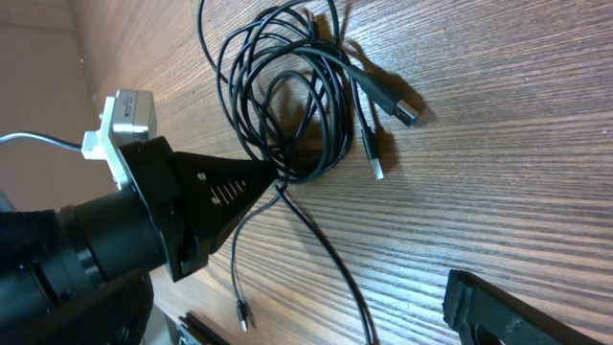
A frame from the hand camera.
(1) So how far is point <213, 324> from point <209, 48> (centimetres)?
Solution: 39.3 centimeters
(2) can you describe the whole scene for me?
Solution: a tangled bundle of thin black cable with a few plug ends sits on a brown wood-grain surface. black gripper parts reach in from the left, with a small white piece and a thin wire attached, and another dark part pokes in at the bottom right.
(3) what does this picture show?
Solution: it shows a black gripper next to a coiled black cable with several connectors on a wooden-looking surface.
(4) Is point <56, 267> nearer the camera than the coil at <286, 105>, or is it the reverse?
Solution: point <56, 267>
